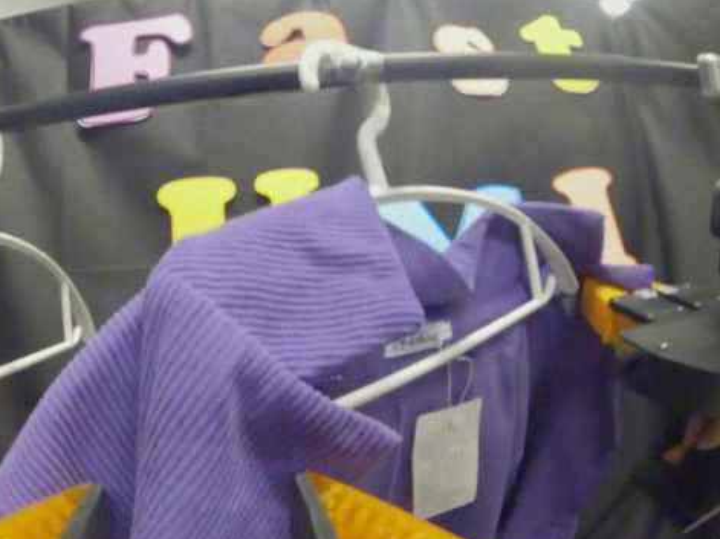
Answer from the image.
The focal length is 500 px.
- Next, the distance between point (311, 245) and the black rail at (155, 90).
a. 28.3cm
b. 39.9cm
c. 14.2cm
d. 20.0cm
- c.
- Give me the range from the camera to point (81, 19).
a. 90.3cm
b. 60.7cm
- a.
- what's the real distance point (581, 242) to the purple knit sweater at (245, 367)
a. 45.4cm
b. 29.8cm
- b.
- Is the black rail at (155, 90) nearer than 50cm to the camera or not?
a. No
b. Yes
- b.
- Point (81, 19) from point (589, 312), distance?
a. 460.2cm
b. 238.3cm
c. 123.4cm
d. 888.4cm
- c.
